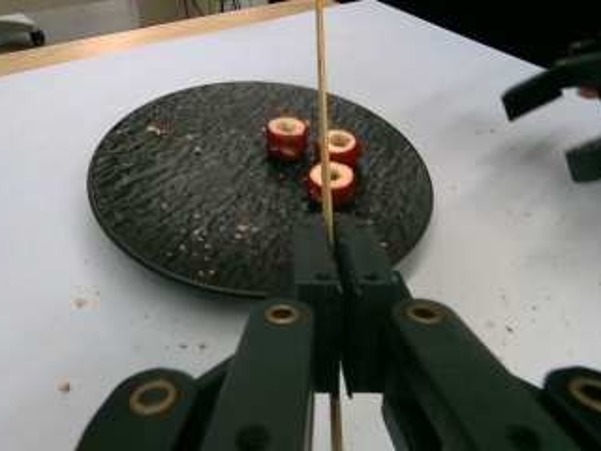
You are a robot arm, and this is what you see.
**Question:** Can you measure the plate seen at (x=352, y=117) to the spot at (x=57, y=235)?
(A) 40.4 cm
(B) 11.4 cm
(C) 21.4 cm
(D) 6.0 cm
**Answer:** C

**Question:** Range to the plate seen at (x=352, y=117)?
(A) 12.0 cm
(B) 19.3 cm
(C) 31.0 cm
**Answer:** C

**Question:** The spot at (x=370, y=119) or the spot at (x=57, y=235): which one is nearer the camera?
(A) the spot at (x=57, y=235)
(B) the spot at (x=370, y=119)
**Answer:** A

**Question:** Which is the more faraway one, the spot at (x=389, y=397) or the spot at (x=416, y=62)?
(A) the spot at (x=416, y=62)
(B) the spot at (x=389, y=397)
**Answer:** A

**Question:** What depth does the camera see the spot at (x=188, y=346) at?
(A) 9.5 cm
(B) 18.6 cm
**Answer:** B

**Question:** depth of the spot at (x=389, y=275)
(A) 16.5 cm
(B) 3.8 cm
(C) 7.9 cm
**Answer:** C

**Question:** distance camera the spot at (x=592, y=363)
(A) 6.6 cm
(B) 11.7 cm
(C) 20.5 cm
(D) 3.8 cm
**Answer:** C

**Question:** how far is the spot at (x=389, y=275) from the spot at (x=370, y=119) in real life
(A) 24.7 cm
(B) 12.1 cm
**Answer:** A

